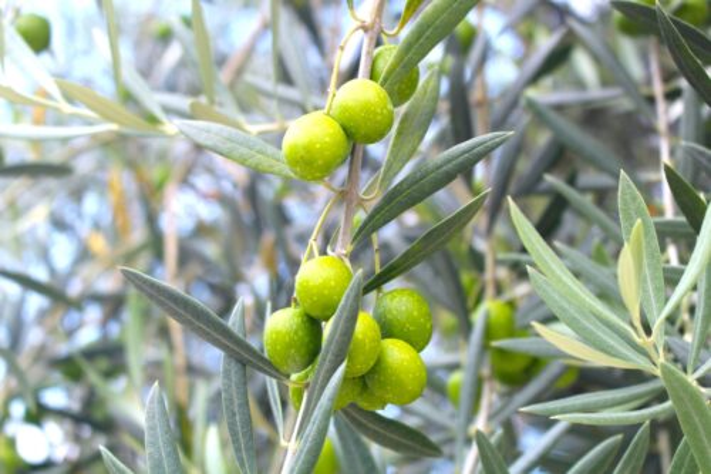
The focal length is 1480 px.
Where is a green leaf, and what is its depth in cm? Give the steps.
Position in the image: (201, 320)
Edges: (123, 268), (285, 379)
Size in the image = sqrt((285 - 123)^2 + (379 - 268)^2) = 196 px
Real size ≈ 5.5 cm
Distance from the camera = focal length * real size / size in the image = 1480 * 5.5 / 196 = 41.5 cm
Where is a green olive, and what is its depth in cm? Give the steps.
Position in the image: (314, 145)
Edges: (295, 174), (334, 120)
Size in the image = sqrt((334 - 295)^2 + (174 - 120)^2) = 67 px
Real size ≈ 1.9 cm
Distance from the camera = focal length * real size / size in the image = 1480 * 1.9 / 67 = 42.0 cm
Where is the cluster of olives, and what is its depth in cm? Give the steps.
Position in the image: (370, 340)
Edges: (278, 311), (424, 366)
Size in the image = sqrt((424 - 278)^2 + (366 - 311)^2) = 156 px
Real size ≈ 4.4 cm
Distance from the camera = focal length * real size / size in the image = 1480 * 4.4 / 156 = 41.7 cm
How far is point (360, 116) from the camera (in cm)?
41.9
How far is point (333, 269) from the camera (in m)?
0.409
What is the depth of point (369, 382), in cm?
42.4
